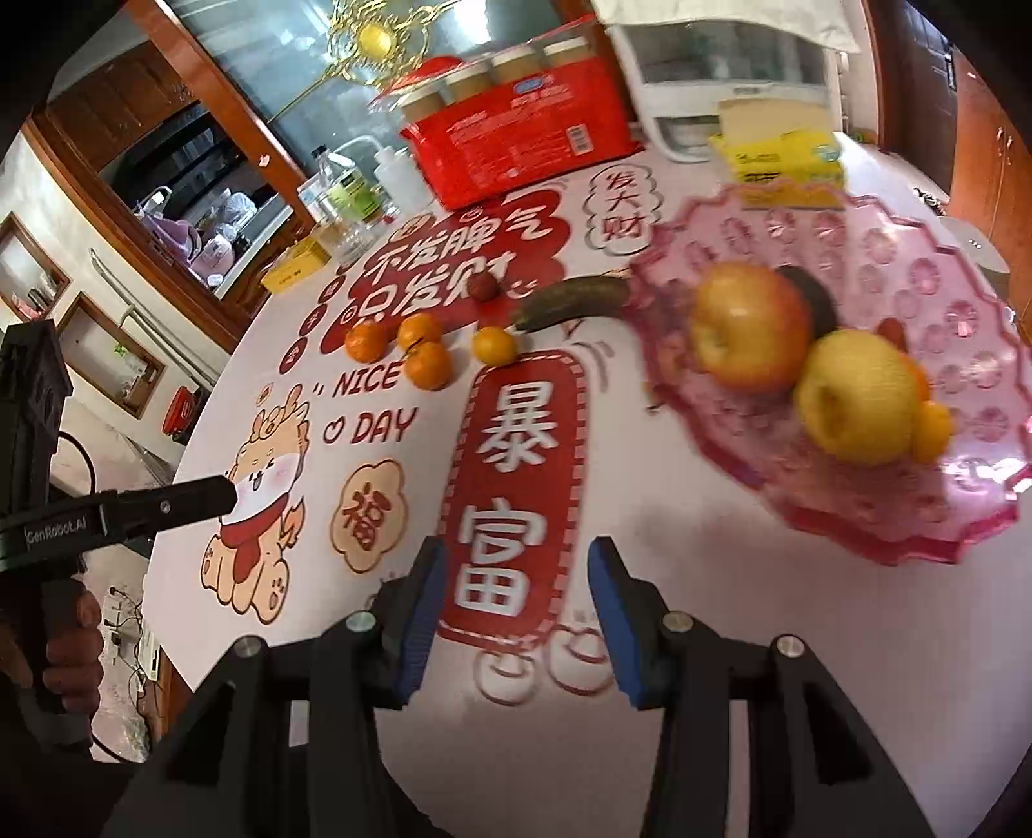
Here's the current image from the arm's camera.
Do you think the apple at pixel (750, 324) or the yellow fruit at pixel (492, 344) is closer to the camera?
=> The apple, it seems.
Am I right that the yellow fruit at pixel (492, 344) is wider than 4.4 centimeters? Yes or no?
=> no
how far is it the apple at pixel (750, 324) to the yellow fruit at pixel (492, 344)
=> About 18.5 centimeters, straight-line.
